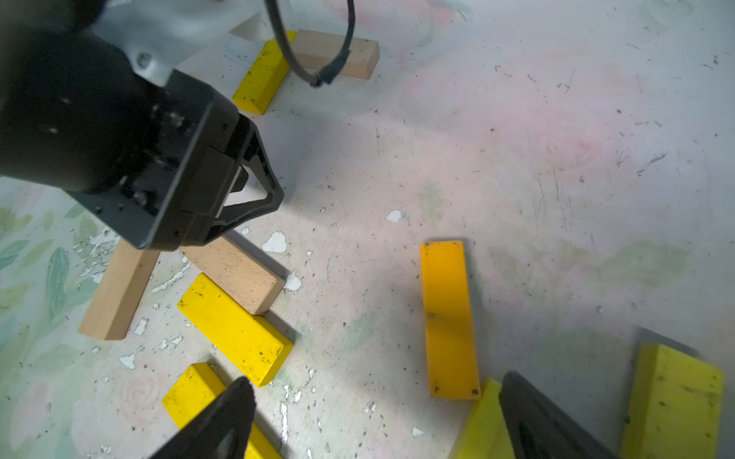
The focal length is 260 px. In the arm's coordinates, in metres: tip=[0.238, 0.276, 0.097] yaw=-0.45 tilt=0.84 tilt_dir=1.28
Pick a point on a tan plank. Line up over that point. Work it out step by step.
Tan plank: at (113, 305)
Going straight down, the gripper lands at: (394, 364)
Gap right in the picture ≈ -0.226 m
Gap up in the picture ≈ 0.038 m
Picture right, in the arm's axes = (cos(yaw), sin(yaw)) = (cos(-0.45), sin(-0.45)) = (0.900, -0.435)
Picture up, in the arm's axes = (-sin(yaw), cos(yaw)) = (0.435, 0.900)
Move = gap right * picture right + gap up * picture up = -0.226 * (0.900, -0.435) + 0.038 * (0.435, 0.900) = (-0.187, 0.133) m
Target = tip + move = (0.238, 0.276) + (-0.187, 0.133) = (0.051, 0.409) m
Length of the move = sqrt((-0.187)^2 + 0.133^2) = 0.229 m
Lined up before moving (within 0.02 m)? 0.229 >= 0.02, so no
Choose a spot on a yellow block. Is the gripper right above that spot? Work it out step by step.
Yellow block: at (450, 330)
Going straight down, the gripper lands at: (394, 364)
Gap right in the picture ≈ 0.037 m
Gap up in the picture ≈ 0.019 m
Picture right, in the arm's axes = (cos(yaw), sin(yaw)) = (cos(-0.45), sin(-0.45)) = (0.900, -0.435)
Picture up, in the arm's axes = (-sin(yaw), cos(yaw)) = (0.435, 0.900)
Move = gap right * picture right + gap up * picture up = 0.037 * (0.900, -0.435) + 0.019 * (0.435, 0.900) = (0.042, 0.001) m
Target = tip + move = (0.238, 0.276) + (0.042, 0.001) = (0.280, 0.277) m
Length of the move = sqrt(0.042^2 + 0.001^2) = 0.042 m
Lined up (within 0.02 m)? 0.042 >= 0.02, so no
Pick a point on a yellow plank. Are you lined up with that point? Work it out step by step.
Yellow plank: at (253, 94)
Going straight down, the gripper lands at: (394, 364)
Gap right in the picture ≈ -0.128 m
Gap up in the picture ≈ 0.222 m
Picture right, in the arm's axes = (cos(yaw), sin(yaw)) = (cos(-0.45), sin(-0.45)) = (0.900, -0.435)
Picture up, in the arm's axes = (-sin(yaw), cos(yaw)) = (0.435, 0.900)
Move = gap right * picture right + gap up * picture up = -0.128 * (0.900, -0.435) + 0.222 * (0.435, 0.900) = (-0.019, 0.255) m
Target = tip + move = (0.238, 0.276) + (-0.019, 0.255) = (0.219, 0.531) m
Length of the move = sqrt((-0.019)^2 + 0.255^2) = 0.256 m
Lined up (within 0.02 m)? 0.256 >= 0.02, so no
